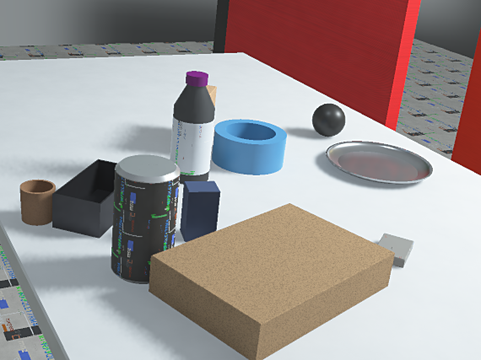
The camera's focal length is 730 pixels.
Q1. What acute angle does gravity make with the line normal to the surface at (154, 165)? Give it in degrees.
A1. 0°

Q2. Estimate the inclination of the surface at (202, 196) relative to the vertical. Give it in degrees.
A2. 0°

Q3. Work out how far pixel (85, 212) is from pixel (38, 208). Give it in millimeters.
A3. 58 mm

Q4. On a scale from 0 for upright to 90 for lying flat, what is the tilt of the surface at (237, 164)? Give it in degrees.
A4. 0°

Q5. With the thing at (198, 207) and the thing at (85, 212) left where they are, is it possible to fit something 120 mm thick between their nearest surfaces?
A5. no

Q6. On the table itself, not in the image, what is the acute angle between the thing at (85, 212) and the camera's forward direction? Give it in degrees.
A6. 13°

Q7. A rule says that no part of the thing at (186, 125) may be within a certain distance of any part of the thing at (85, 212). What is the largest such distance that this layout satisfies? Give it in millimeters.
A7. 76 mm

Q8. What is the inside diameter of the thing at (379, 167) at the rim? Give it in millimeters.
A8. 158 mm

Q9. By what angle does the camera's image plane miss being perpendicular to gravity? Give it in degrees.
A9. 67°

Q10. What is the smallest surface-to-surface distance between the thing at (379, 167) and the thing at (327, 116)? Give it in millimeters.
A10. 37 mm

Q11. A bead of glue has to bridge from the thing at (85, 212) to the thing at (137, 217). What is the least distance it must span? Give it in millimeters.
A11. 49 mm

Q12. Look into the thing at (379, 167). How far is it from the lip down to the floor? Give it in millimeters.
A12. 11 mm

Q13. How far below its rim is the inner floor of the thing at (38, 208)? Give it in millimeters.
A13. 38 mm

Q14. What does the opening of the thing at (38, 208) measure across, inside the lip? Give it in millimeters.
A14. 35 mm

